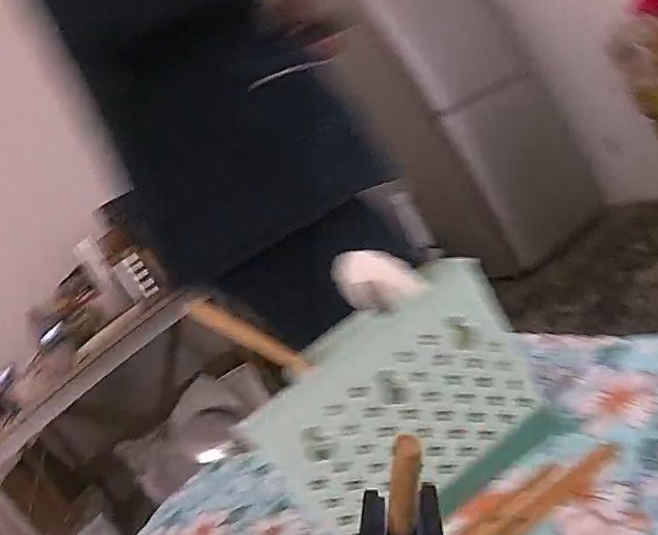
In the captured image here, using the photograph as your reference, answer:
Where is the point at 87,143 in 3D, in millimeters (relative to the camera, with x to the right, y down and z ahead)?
(-1044, -573, 2173)

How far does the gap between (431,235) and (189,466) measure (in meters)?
1.474

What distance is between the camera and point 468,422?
0.347 m

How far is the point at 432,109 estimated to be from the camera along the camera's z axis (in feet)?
6.505

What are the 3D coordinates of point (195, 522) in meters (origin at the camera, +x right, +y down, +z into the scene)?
(-0.142, 0.253, 0.504)

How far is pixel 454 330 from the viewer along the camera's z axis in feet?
1.135

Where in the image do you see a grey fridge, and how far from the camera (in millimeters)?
(461,91), 2021 millimeters

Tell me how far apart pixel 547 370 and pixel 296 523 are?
0.814ft

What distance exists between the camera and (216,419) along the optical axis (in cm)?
156.0

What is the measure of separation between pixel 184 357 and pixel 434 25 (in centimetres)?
162.0

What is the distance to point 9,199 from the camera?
2.069 metres

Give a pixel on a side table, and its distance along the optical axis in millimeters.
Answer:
[70, 384], 1025 millimeters

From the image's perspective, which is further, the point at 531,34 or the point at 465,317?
the point at 531,34

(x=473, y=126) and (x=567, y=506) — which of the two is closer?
(x=567, y=506)

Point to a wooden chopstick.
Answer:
(401, 503)

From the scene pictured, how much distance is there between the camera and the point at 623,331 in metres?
1.327

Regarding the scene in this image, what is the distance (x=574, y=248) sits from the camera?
2.062 m

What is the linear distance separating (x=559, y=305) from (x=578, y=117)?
0.975m

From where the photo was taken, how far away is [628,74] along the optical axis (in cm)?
150.5

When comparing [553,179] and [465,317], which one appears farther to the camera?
[553,179]
